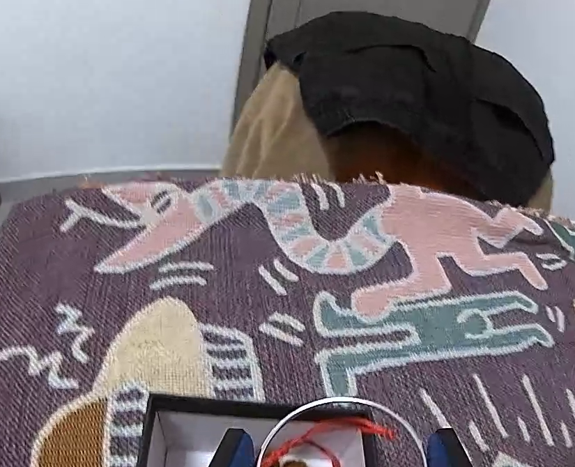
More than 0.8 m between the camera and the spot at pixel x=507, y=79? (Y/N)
N
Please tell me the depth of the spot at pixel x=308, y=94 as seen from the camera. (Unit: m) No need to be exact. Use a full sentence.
The spot at pixel x=308, y=94 is at a depth of 0.54 m.
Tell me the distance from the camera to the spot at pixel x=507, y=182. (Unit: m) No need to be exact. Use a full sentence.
In camera coordinates, the spot at pixel x=507, y=182 has a depth of 0.60 m.
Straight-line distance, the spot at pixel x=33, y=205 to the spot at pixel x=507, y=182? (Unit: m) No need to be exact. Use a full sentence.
The vector from the spot at pixel x=33, y=205 to the spot at pixel x=507, y=182 has a length of 0.62 m.
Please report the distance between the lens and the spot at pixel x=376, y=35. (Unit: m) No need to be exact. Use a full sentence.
Measured from the camera, the spot at pixel x=376, y=35 is 0.58 m away.
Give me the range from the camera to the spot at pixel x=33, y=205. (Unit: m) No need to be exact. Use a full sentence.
From the viewpoint of this photo, the spot at pixel x=33, y=205 is 0.34 m away.
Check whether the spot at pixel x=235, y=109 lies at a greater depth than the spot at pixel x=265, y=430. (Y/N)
Y
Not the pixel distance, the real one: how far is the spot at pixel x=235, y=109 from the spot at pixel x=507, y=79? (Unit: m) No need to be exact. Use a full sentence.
The distance separating the spot at pixel x=235, y=109 and the spot at pixel x=507, y=79 is roughly 1.14 m.
